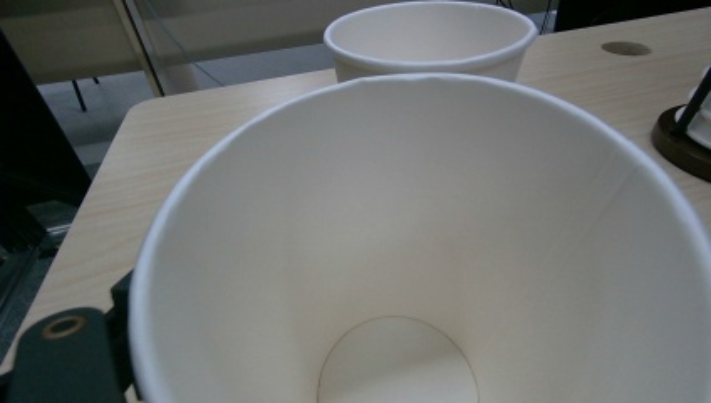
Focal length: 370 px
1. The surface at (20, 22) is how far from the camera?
117.3 centimetres.
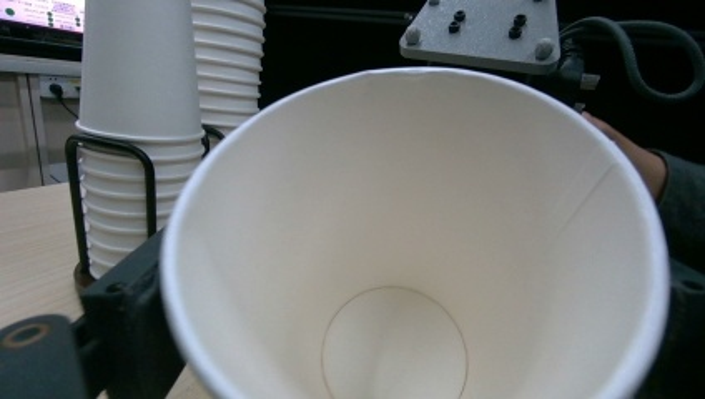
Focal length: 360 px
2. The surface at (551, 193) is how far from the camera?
8.8 centimetres.
